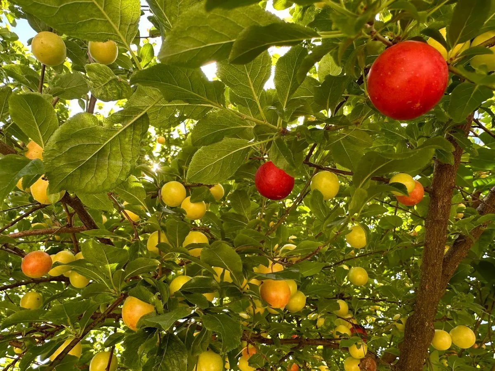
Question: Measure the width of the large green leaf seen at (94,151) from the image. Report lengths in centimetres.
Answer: Maybe 4.2 cm.

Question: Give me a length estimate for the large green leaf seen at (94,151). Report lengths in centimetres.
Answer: I'd put the large green leaf seen at (94,151) at 6.9 cm.

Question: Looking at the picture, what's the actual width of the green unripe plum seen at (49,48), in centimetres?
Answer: It's about 2.8 cm across.

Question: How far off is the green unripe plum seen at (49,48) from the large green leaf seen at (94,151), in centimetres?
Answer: About 13.6 cm apart.

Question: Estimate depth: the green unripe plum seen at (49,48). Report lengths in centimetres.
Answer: Approximately 31.0 cm.

